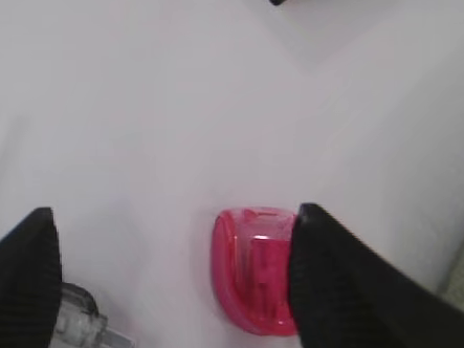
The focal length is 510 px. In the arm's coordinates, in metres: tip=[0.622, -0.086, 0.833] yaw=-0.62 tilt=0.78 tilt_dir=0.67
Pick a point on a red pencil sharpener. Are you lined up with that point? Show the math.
Red pencil sharpener: at (251, 237)
Where the gripper would land if it went straight down: (124, 240)
Offset right in the image ≈ 0.040 m
Offset up in the image ≈ 0.000 m
Image right, in the arm's axes = (cos(yaw), sin(yaw)) = (cos(-0.62), sin(-0.62)) = (0.814, -0.581)
Image up, in the arm's axes = (-sin(yaw), cos(yaw)) = (0.581, 0.814)
Move = offset right * image right + offset up * image up = 0.040 * (0.814, -0.581) + 0.000 * (0.581, 0.814) = (0.033, -0.023) m
New position = tip + move = (0.622, -0.086) + (0.033, -0.023) = (0.655, -0.109) m
Distance to move = sqrt(0.033^2 + (-0.023)^2) = 0.040 m
Lined up (within 0.02 m)? 0.040 >= 0.02, so no
